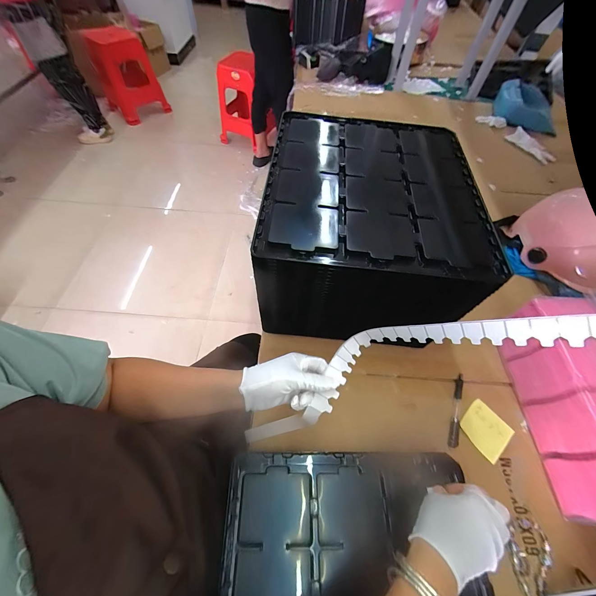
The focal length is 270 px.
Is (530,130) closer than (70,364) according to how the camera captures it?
No

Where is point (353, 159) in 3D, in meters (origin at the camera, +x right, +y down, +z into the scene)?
(0.097, -0.241, 0.462)

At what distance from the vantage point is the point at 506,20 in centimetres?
95.0

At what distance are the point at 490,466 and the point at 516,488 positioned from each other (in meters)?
0.044

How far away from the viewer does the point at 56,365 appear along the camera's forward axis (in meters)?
0.283

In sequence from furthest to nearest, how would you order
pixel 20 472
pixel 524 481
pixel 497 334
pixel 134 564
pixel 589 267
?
pixel 589 267 > pixel 524 481 > pixel 497 334 > pixel 134 564 > pixel 20 472

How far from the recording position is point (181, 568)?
0.859ft

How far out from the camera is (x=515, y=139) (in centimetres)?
94.9

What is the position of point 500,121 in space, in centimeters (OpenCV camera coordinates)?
(76.5, -66.7, 100.3)

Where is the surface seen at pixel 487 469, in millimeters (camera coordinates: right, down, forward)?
(313, 283, 440)

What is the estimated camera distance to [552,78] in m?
1.224

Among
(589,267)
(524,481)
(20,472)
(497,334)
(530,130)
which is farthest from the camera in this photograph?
(530,130)

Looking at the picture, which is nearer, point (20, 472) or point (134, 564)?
point (20, 472)

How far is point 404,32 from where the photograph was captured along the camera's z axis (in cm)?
109.0

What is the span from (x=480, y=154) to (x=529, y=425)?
85.7cm

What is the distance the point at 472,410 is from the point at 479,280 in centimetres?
28.0

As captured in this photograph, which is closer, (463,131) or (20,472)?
(20,472)

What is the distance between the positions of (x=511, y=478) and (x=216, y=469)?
483 mm

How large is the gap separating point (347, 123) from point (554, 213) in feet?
1.791

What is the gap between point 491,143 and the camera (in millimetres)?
943

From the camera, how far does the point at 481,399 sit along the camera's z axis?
0.498m

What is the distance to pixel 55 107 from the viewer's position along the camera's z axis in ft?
6.139

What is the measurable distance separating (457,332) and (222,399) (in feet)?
1.012
